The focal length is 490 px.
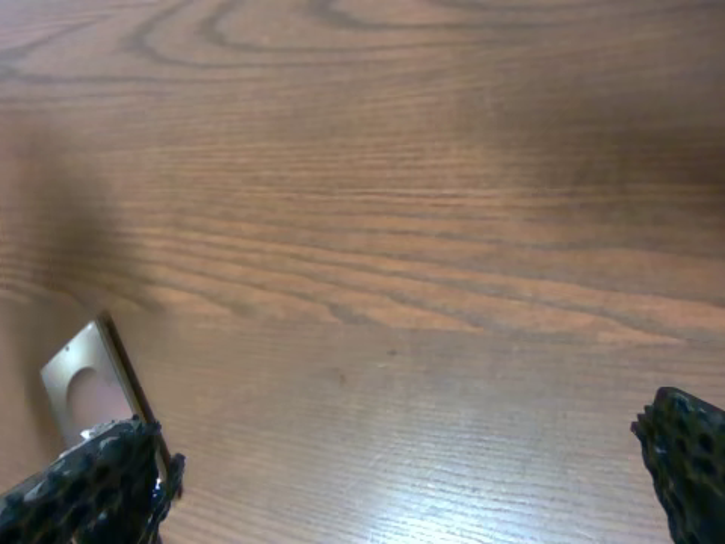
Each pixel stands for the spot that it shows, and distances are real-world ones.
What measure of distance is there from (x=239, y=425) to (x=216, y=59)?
300 mm

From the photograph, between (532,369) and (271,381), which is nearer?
(532,369)

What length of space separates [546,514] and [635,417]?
7.1cm

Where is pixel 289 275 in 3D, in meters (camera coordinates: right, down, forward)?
(-0.052, 0.003, 0.352)

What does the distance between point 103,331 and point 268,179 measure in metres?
0.18

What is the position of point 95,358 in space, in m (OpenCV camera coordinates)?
(-0.211, 0.069, 0.395)

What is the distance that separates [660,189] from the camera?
26.7 centimetres

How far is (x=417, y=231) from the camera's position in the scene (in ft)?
1.05

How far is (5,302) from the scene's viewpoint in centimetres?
46.8

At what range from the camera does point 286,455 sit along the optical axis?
0.33m

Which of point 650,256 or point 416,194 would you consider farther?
point 416,194

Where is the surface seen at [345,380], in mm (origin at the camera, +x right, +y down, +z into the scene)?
(-11, 70, 321)

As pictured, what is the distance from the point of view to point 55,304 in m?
0.44

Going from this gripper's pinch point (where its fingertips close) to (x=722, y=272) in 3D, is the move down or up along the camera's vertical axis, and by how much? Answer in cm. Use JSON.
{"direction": "up", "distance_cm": 3.4}

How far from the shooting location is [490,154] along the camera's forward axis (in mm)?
311

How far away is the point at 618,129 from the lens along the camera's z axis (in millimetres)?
283

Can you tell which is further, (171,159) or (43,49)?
(43,49)

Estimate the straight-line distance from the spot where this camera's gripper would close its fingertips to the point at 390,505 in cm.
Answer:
22.6

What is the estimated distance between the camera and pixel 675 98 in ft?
0.90

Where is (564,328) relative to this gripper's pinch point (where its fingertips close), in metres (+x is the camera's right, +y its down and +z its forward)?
(0.111, -0.002, 0.179)

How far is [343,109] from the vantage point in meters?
0.36

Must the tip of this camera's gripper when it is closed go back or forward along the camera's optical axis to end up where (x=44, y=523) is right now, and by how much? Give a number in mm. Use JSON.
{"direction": "back", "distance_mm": 26}

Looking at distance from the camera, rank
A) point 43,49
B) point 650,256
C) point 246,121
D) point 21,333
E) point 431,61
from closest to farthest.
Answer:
1. point 650,256
2. point 431,61
3. point 246,121
4. point 21,333
5. point 43,49

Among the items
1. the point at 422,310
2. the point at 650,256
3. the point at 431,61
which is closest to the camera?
the point at 650,256

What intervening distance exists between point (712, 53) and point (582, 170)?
0.10m

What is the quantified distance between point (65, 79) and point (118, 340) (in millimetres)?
283

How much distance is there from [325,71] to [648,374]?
11.80 inches
